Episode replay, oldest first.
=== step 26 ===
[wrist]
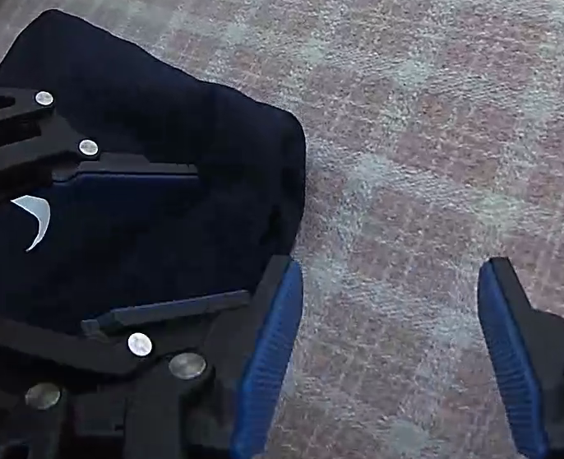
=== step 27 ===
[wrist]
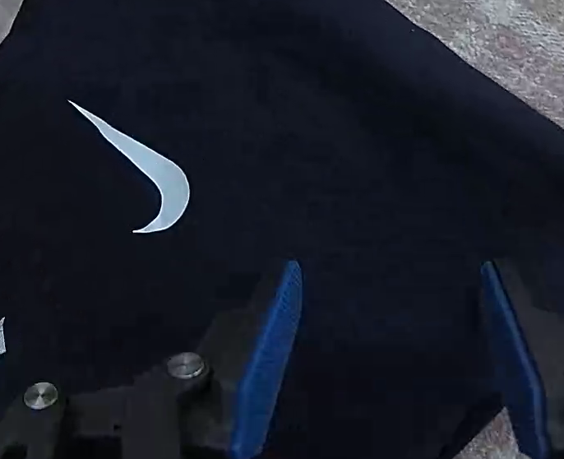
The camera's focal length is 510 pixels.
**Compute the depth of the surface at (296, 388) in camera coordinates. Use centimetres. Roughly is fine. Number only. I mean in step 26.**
16

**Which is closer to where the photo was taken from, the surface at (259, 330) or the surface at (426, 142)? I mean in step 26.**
surface at (259, 330)

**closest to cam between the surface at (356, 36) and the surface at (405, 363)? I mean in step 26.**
surface at (405, 363)

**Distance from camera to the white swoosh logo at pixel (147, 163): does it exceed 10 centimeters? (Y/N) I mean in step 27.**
Y

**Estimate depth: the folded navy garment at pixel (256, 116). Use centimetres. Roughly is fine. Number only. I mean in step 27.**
17

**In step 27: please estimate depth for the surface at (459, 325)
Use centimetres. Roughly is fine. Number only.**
13

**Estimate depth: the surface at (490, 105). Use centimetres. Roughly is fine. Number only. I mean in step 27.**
14

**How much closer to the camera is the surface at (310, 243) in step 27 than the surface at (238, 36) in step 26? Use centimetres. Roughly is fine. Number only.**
6

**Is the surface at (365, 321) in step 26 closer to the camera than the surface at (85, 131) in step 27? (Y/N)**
Y

